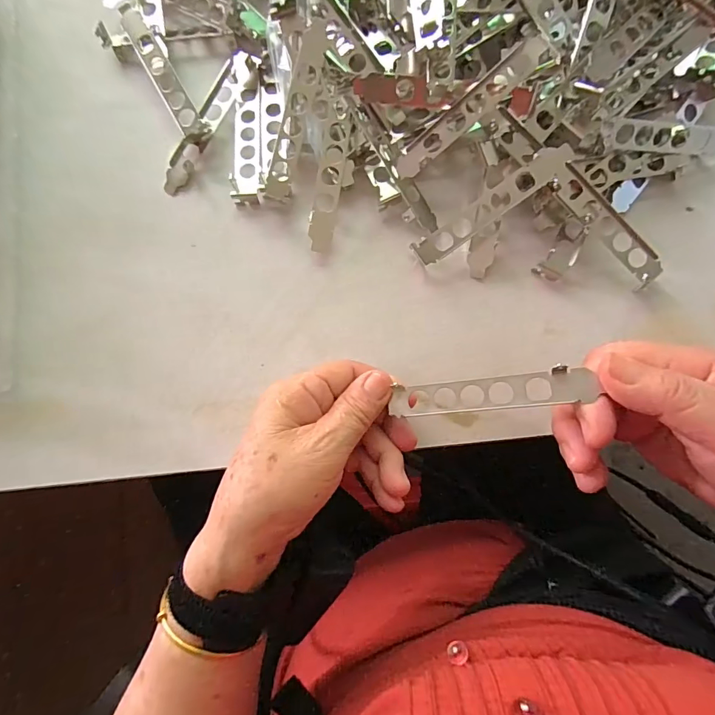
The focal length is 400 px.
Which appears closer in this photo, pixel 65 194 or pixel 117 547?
pixel 65 194

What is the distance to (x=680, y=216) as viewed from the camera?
30.0 cm

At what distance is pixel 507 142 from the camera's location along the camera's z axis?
0.272 meters

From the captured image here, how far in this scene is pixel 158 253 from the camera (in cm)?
29.9

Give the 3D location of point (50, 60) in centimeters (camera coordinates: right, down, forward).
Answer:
(-24.7, -23.9, 31.4)

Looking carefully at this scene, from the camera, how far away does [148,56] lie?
29.6 centimetres

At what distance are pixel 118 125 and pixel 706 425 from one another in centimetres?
41.9

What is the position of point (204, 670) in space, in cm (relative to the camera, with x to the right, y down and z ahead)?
(-8.3, 17.0, 22.2)

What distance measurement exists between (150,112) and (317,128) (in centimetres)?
13.9

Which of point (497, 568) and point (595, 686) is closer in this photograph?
point (595, 686)

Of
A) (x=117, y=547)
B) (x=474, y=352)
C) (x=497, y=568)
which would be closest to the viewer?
(x=474, y=352)

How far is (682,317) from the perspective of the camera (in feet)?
0.964

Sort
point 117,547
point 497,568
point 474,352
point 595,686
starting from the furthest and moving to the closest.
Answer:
point 117,547 > point 497,568 > point 474,352 > point 595,686

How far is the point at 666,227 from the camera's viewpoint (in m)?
0.299

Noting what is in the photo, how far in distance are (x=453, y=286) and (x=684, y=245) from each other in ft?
0.557

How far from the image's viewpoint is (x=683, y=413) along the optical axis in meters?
0.188

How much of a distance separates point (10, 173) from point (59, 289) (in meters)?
0.099

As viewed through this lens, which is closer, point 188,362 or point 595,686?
point 595,686

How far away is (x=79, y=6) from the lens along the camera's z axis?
0.316 meters

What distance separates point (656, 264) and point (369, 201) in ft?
0.672

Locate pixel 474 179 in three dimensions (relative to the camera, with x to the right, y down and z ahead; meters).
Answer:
(0.088, -0.133, 0.301)

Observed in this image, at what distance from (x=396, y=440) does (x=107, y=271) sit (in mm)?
246

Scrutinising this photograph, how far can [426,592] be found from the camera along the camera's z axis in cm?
34.0
